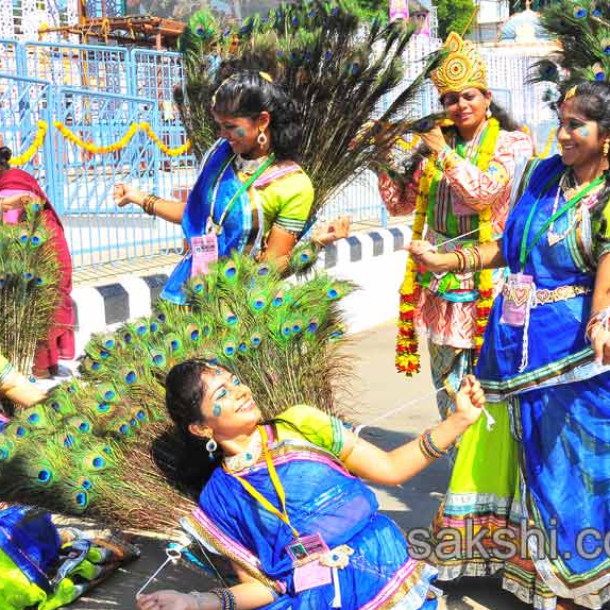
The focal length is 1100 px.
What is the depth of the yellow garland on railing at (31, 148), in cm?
851.6
